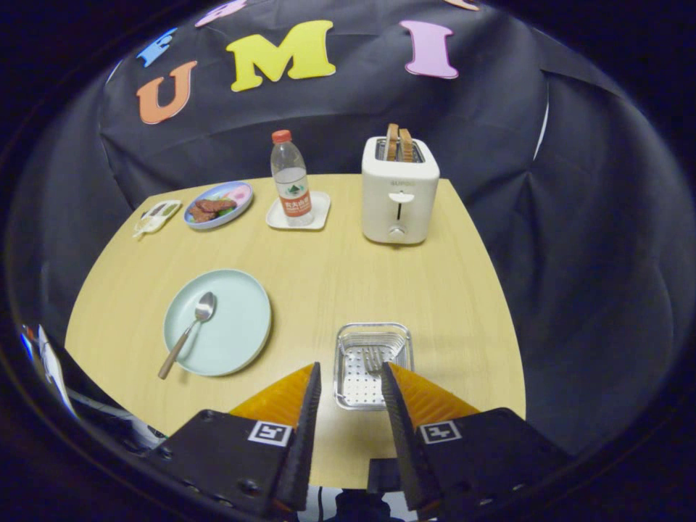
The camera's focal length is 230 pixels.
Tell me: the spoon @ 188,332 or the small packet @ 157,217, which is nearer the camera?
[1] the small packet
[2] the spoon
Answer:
[2]
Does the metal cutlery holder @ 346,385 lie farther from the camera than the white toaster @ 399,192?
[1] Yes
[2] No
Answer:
[2]
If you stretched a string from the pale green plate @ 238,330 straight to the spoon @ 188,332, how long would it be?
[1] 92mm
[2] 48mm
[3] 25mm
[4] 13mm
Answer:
[1]
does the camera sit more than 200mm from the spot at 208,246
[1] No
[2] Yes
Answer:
[2]
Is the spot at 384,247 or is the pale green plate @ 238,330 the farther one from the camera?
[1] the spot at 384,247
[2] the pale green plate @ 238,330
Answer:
[1]
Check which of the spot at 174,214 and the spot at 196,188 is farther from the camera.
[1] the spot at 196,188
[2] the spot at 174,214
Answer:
[1]
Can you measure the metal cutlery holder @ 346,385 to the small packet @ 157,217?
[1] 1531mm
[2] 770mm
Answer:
[2]
